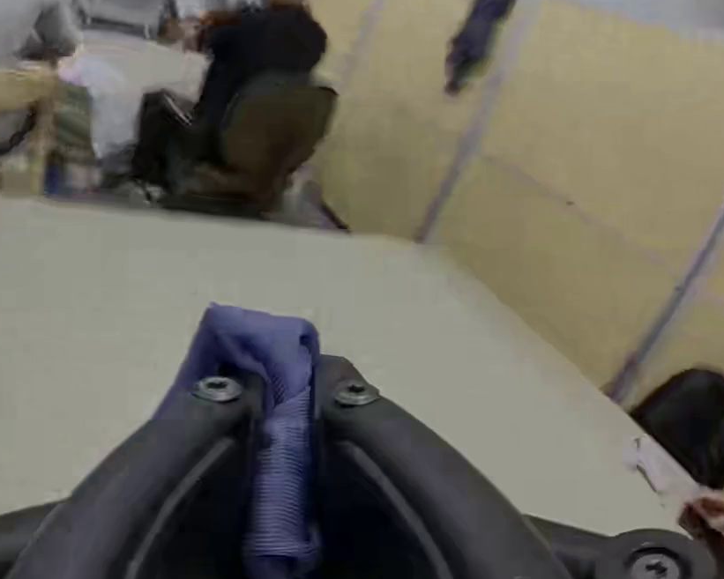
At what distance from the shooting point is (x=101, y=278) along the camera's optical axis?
2.692ft

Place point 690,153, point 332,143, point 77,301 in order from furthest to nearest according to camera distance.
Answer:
point 332,143, point 690,153, point 77,301

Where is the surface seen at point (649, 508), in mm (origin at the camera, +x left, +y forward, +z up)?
(-531, 816, -442)

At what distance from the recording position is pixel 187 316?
84.2 centimetres

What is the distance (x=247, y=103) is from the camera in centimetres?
142.0

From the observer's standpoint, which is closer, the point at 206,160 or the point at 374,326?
the point at 374,326

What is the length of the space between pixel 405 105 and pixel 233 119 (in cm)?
98.0

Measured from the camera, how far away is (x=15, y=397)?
54.8 centimetres

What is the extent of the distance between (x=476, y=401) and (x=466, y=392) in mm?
27

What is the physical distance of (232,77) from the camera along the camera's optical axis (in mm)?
1479

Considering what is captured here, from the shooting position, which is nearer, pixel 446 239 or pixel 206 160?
pixel 206 160

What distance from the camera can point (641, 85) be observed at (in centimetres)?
129.4

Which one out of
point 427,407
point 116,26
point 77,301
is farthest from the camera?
point 116,26

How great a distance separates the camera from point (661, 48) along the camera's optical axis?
1.219 metres

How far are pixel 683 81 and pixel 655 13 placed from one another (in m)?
4.864

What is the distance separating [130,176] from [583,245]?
179.1 centimetres

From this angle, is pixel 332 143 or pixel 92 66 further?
pixel 332 143

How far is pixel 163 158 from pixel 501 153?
130.8 cm

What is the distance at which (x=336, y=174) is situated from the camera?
2549 mm

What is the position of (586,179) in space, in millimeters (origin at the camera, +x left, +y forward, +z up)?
(-716, 1471, 308)

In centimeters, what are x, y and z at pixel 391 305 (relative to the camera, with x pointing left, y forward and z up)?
(-6.8, 114.5, -3.7)

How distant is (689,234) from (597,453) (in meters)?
0.685

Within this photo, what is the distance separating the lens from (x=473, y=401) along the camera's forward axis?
0.946 m
